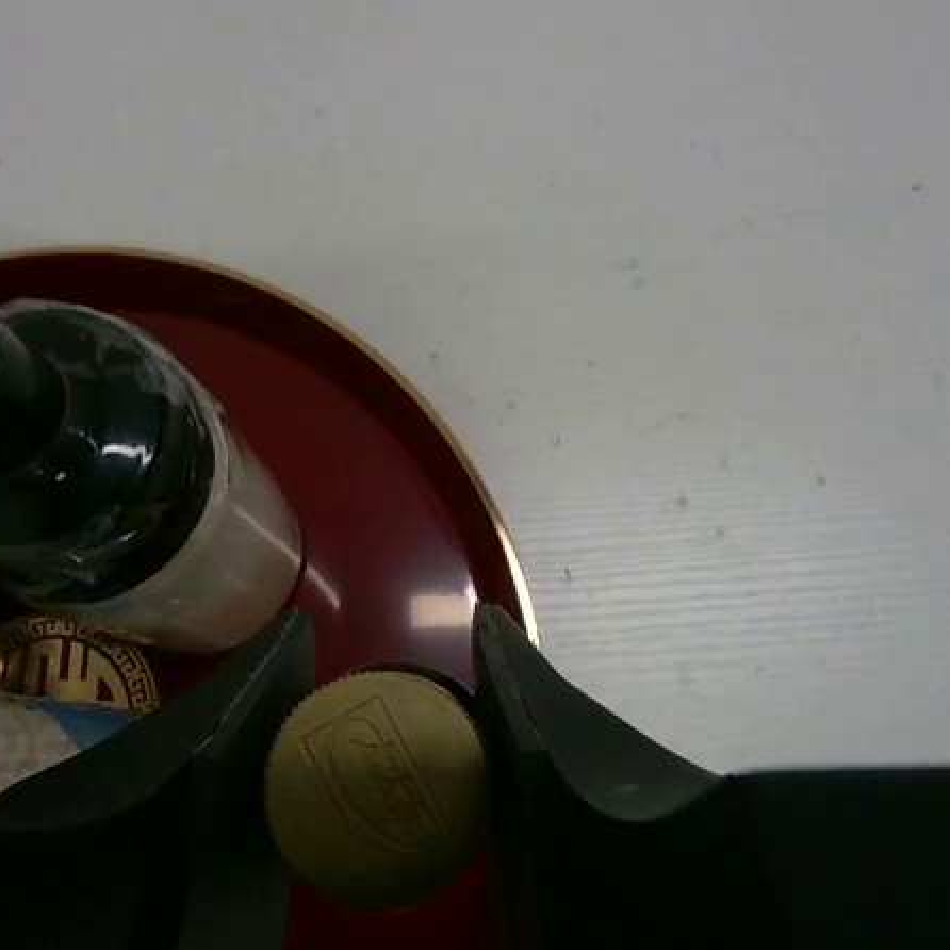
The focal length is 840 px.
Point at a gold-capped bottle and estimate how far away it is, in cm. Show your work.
Position in the image: (375, 789)
Endpoints: (378, 667), (378, 910)
Size in the image = 910 - 667 = 243 px
True size: about 2.8 cm
Distance from the camera = focal length * true size / size in the image = 840 * 2.8 / 243 = 9.7 cm
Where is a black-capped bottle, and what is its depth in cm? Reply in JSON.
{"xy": [77, 467], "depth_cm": 15.1}
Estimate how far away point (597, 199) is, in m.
0.299
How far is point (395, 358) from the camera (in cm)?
28.6
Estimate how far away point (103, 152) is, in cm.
31.4
